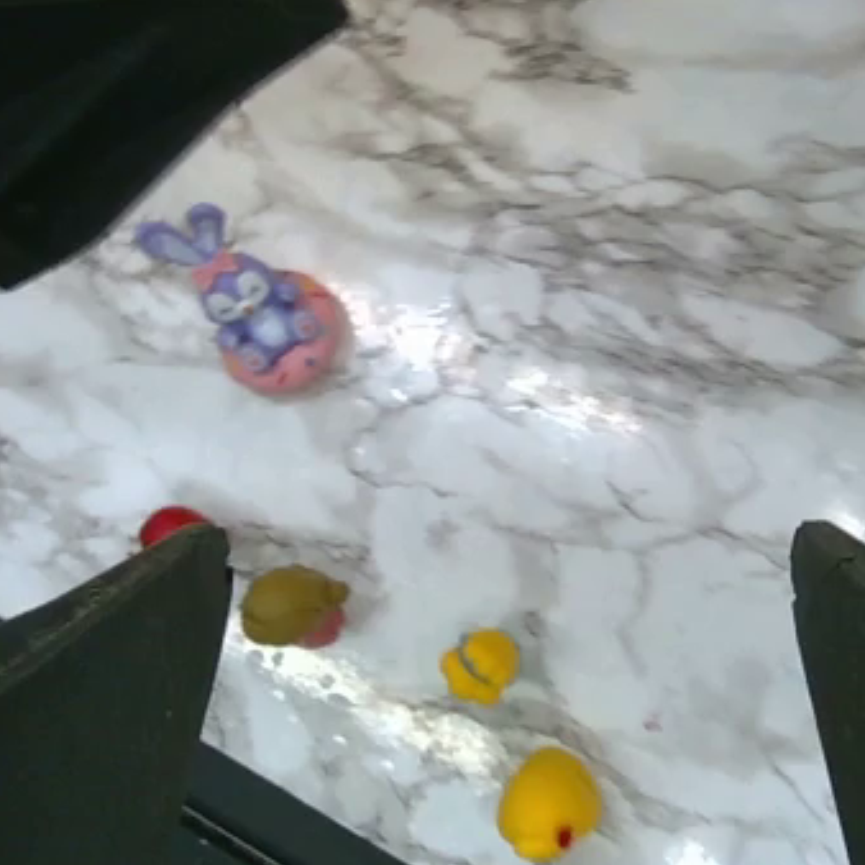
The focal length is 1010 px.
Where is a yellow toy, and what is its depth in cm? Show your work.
Position in the image: (554, 802)
Edges: (508, 838), (586, 772)
Size in the image = √((586 − 508)² + (838 − 772)²) = 102 px
True size ≈ 4.2 cm
Depth = focal length × true size / size in the image = 1010 × 4.2 / 102 = 41.6 cm
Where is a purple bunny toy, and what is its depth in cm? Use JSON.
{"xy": [275, 318], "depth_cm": 48.0}
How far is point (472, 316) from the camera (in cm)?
49.4
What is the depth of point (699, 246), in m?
0.482
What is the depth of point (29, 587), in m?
0.509
